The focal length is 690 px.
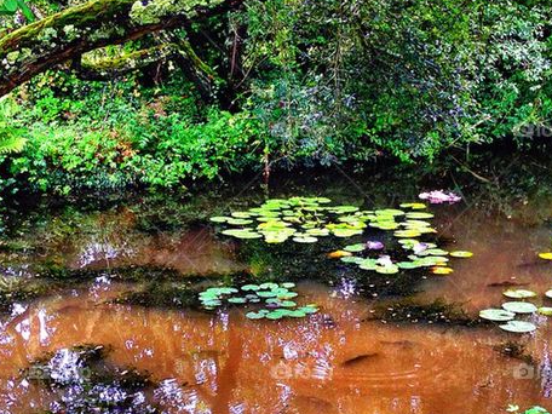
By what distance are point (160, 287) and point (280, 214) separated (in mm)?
2555

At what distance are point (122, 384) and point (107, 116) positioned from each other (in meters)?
6.54

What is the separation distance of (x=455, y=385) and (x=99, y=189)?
6.36 meters

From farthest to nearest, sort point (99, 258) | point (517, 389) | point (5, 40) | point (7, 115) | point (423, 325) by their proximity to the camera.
point (7, 115), point (99, 258), point (423, 325), point (517, 389), point (5, 40)

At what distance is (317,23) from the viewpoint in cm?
519

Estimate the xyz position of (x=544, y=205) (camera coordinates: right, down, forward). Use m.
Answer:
(3.76, -0.03, 9.69)

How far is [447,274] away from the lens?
22.7ft

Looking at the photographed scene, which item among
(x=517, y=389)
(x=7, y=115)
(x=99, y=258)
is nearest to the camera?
(x=517, y=389)

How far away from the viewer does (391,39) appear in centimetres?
521

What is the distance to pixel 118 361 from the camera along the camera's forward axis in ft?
17.3

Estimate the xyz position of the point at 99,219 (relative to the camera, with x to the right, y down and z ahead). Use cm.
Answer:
(-221, 15, 871)

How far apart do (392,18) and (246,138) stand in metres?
6.07

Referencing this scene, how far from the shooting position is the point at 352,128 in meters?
10.6

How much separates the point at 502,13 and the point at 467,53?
406 mm

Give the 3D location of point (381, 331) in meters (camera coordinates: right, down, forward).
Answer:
(0.86, 1.00, 5.69)

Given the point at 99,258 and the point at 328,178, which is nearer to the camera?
the point at 99,258

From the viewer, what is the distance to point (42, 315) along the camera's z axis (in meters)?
6.02

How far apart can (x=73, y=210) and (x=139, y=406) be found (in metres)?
4.85

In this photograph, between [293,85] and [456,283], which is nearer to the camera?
[456,283]

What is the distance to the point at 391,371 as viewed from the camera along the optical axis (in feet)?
16.8

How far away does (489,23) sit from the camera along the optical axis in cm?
521

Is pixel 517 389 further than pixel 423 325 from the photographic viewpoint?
No

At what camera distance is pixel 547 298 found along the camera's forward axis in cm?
628
